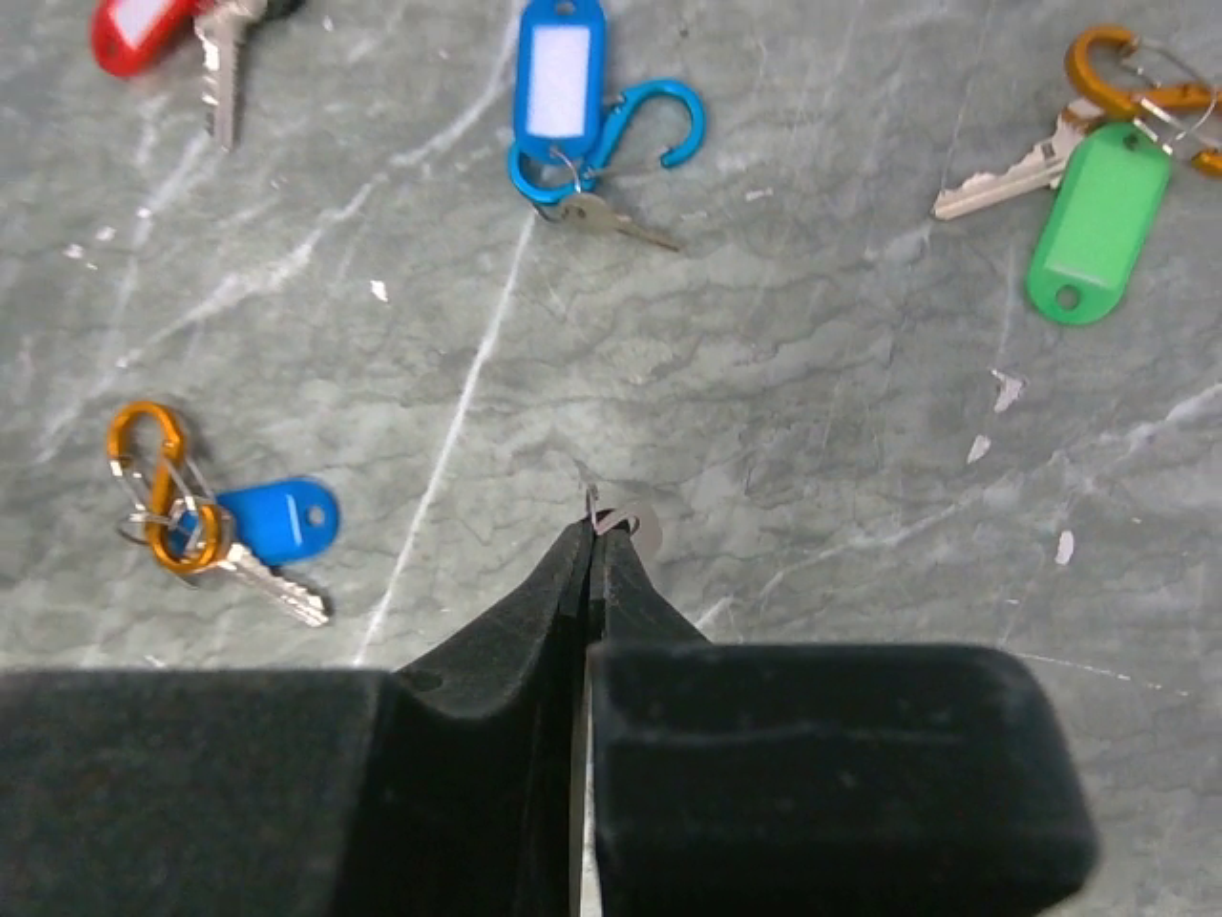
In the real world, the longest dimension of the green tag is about 4.8 centimeters.
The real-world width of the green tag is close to 2.2 centimeters.
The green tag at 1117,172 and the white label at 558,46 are 14.0 centimeters apart.
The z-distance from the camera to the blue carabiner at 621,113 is 18.9 centimeters.
